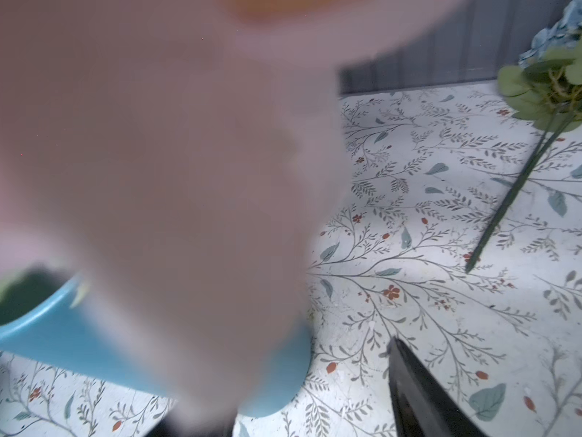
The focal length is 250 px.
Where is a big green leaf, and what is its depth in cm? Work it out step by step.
Location: (514, 85)
Endpoints: (504, 66), (517, 95)
Size in pixels = √((517 - 504)² + (95 - 66)²) = 32 px
Actual size ≈ 4.4 cm
Distance = focal length · actual size / size in pixels = 250 · 4.4 / 32 = 34.4 cm
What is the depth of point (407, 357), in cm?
8.1
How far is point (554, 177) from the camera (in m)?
0.284
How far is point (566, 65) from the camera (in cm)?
29.5
